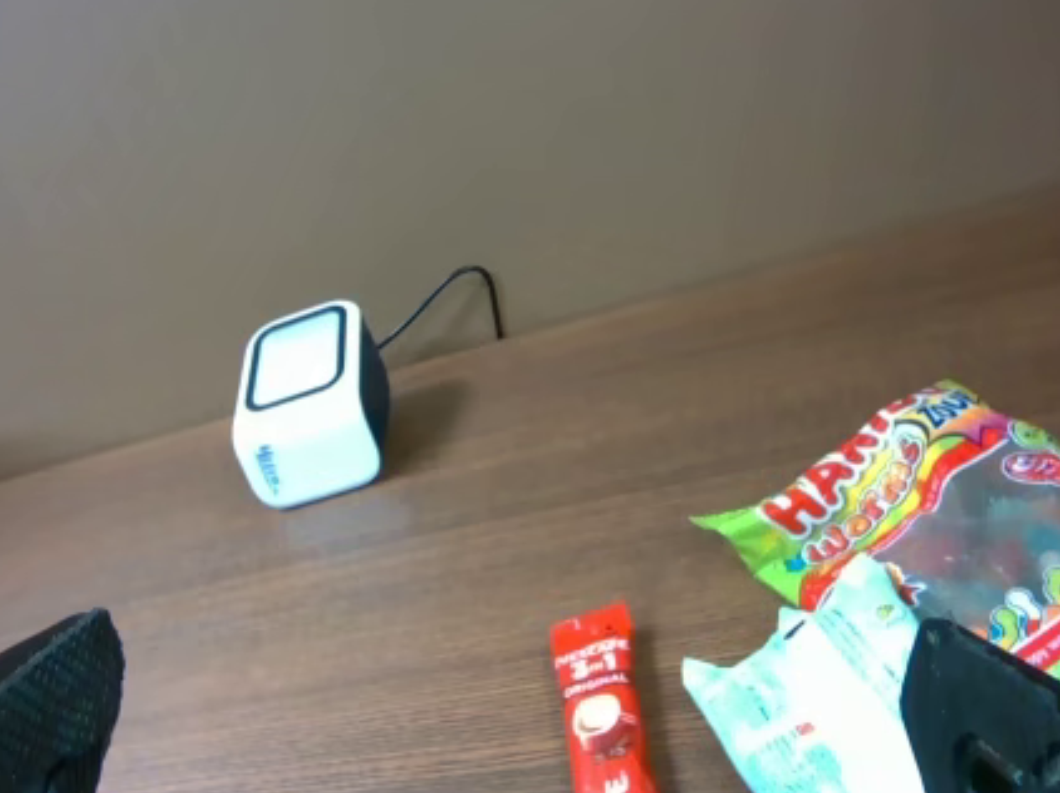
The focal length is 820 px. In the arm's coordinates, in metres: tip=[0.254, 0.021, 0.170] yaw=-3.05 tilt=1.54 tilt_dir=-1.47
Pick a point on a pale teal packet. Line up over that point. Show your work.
Pale teal packet: at (820, 698)
Spot straight below the gripper: below the image
Offset right in the image ≈ 0.046 m
Offset up in the image ≈ 0.107 m
Image right, in the arm's axes = (cos(yaw), sin(yaw)) = (cos(-3.05), sin(-3.05)) = (-0.996, -0.091)
Image up, in the arm's axes = (-sin(yaw), cos(yaw)) = (0.091, -0.996)
Move = offset right × image right + offset up × image up = 0.046 × (-0.996, -0.091) + 0.107 × (0.091, -0.996) = (-0.036, -0.111) m
Target = tip + move = (0.254, 0.021) + (-0.036, -0.111) = (0.218, -0.090) m
Distance to move = √((-0.036)² + (-0.111)²) = 0.117 m
Lined up before the move (within 0.02 m)? 0.117 ≥ 0.02, so no
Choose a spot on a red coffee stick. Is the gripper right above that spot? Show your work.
Red coffee stick: at (611, 716)
Spot straight below the gripper: below the image
Offset right in the image ≈ -0.022 m
Offset up in the image ≈ 0.130 m
Image right, in the arm's axes = (cos(yaw), sin(yaw)) = (cos(-3.05), sin(-3.05)) = (-0.996, -0.091)
Image up, in the arm's axes = (-sin(yaw), cos(yaw)) = (0.091, -0.996)
Move = offset right × image right + offset up × image up = -0.022 × (-0.996, -0.091) + 0.130 × (0.091, -0.996) = (0.034, -0.127) m
Target = tip + move = (0.254, 0.021) + (0.034, -0.127) = (0.288, -0.106) m
Distance to move = √(0.034² + (-0.127)²) = 0.131 m
Lined up (within 0.02 m)? 0.131 ≥ 0.02, so no
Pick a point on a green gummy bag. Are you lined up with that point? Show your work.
Green gummy bag: at (998, 510)
Spot straight below the gripper: below the image
Offset right in the image ≈ 0.129 m
Offset up in the image ≈ 0.166 m
Image right, in the arm's axes = (cos(yaw), sin(yaw)) = (cos(-3.05), sin(-3.05)) = (-0.996, -0.091)
Image up, in the arm's axes = (-sin(yaw), cos(yaw)) = (0.091, -0.996)
Move = offset right × image right + offset up × image up = 0.129 × (-0.996, -0.091) + 0.166 × (0.091, -0.996) = (-0.113, -0.177) m
Target = tip + move = (0.254, 0.021) + (-0.113, -0.177) = (0.141, -0.156) m
Distance to move = √((-0.113)² + (-0.177)²) = 0.210 m
Lined up (within 0.02 m)? 0.210 ≥ 0.02, so no
